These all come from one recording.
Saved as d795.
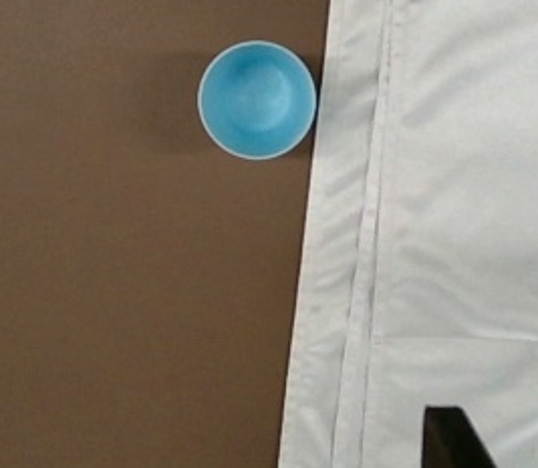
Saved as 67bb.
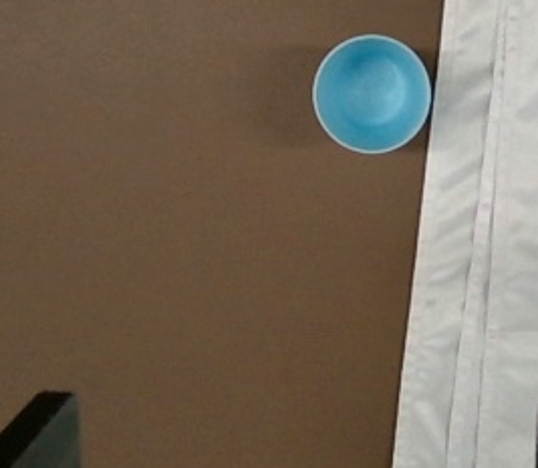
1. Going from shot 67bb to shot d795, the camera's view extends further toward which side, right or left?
Right
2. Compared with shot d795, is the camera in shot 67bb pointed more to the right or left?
Left
